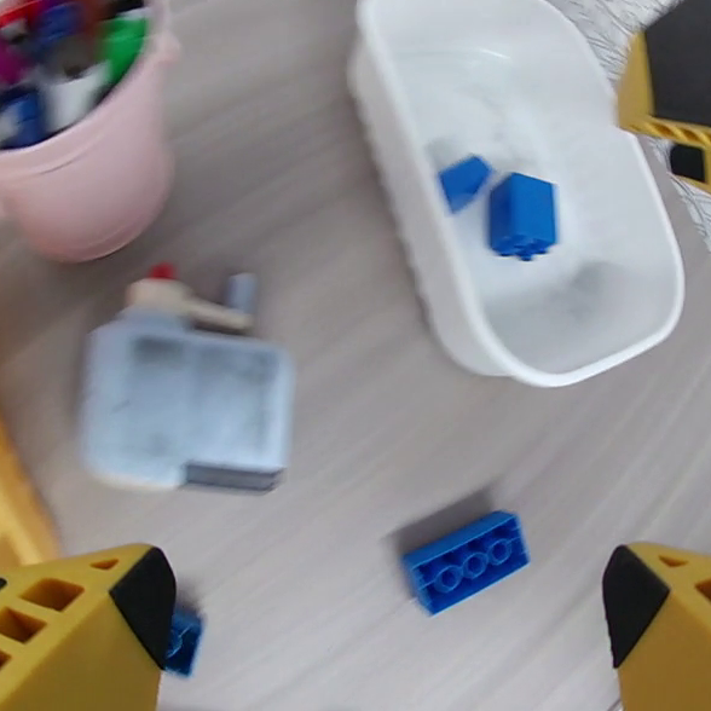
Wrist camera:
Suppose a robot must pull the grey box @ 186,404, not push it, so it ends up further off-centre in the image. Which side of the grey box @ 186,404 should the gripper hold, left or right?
Left
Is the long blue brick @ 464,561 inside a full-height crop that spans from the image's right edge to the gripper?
Yes
